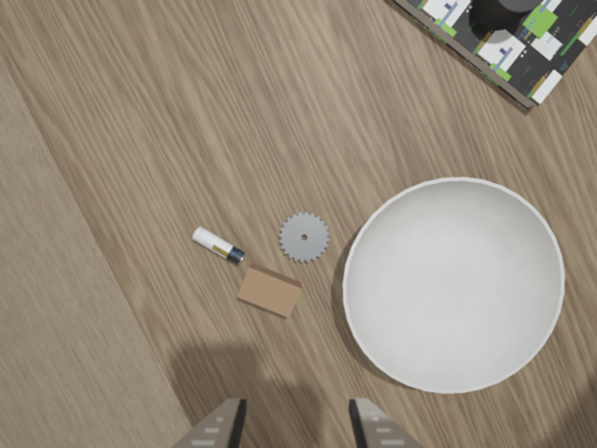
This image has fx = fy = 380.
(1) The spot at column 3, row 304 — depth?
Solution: The camera is 48.0 inches from the spot at column 3, row 304.
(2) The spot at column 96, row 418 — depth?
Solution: The camera is 49.5 inches from the spot at column 96, row 418.
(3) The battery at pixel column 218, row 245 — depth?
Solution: The camera is 14.1 inches from the battery at pixel column 218, row 245.
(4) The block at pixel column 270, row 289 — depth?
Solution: The camera is 13.9 inches from the block at pixel column 270, row 289.
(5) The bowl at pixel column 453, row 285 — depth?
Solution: The camera is 14.6 inches from the bowl at pixel column 453, row 285.
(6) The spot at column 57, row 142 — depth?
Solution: The camera is 14.3 inches from the spot at column 57, row 142.
